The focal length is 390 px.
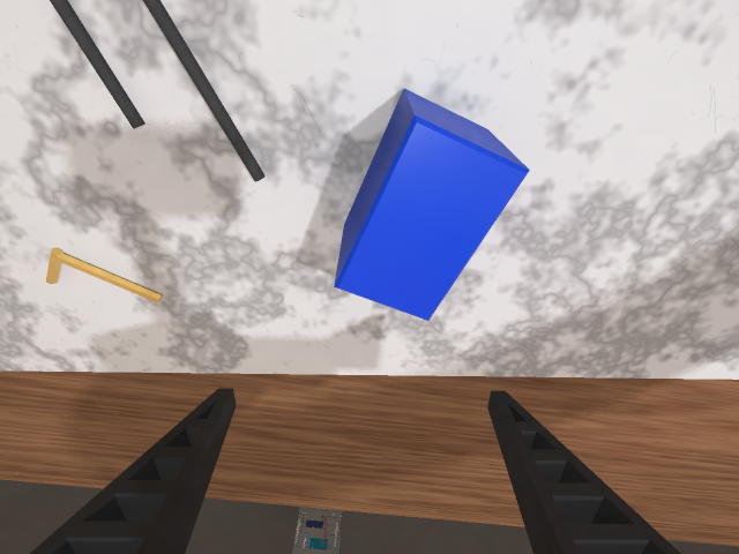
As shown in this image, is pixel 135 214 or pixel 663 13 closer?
pixel 663 13

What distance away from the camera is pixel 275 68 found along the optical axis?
16.0 centimetres

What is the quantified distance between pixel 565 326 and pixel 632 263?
0.162 feet

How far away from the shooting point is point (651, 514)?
1.147 ft

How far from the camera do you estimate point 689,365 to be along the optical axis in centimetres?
24.8

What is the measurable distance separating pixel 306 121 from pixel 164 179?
2.96 inches

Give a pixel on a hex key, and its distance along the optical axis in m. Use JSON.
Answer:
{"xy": [95, 271], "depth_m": 0.211}

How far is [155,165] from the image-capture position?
18.3 centimetres

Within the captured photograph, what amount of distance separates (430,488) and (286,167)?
291 millimetres

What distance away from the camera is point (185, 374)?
0.857ft

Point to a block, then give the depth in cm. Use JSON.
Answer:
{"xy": [424, 207], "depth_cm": 12.9}

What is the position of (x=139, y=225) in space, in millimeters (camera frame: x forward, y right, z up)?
(200, -118, 26)

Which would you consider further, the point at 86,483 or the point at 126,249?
the point at 86,483

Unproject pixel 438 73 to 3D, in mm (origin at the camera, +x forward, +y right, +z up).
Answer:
(160, 28, 84)

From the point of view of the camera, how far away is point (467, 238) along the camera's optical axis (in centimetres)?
13.5

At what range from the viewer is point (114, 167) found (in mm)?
184

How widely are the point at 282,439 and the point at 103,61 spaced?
0.843 ft

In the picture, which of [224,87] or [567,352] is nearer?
[224,87]

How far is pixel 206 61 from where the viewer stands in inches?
6.26
